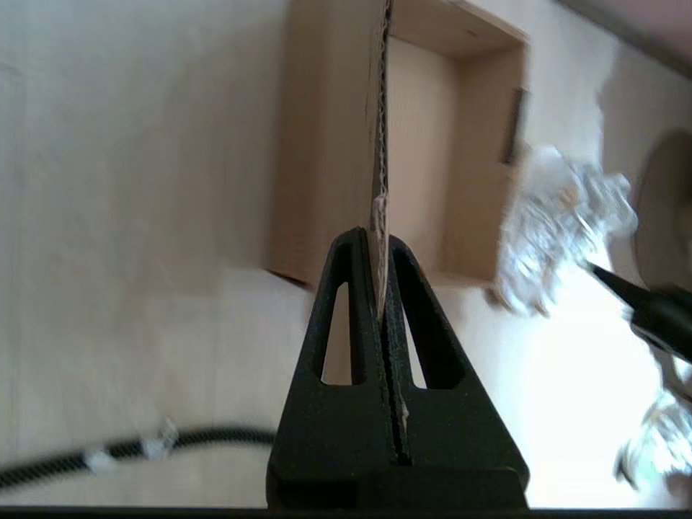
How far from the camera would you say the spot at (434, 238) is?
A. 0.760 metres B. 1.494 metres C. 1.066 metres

A

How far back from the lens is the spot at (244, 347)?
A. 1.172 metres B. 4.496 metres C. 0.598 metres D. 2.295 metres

C

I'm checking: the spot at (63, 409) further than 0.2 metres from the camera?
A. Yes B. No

A

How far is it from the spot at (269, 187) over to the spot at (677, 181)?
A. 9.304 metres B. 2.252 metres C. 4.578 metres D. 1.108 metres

D

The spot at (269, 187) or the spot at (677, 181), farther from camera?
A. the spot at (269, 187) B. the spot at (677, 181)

B

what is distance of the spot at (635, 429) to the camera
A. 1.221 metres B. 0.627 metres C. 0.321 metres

A

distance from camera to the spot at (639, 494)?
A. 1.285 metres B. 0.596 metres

A

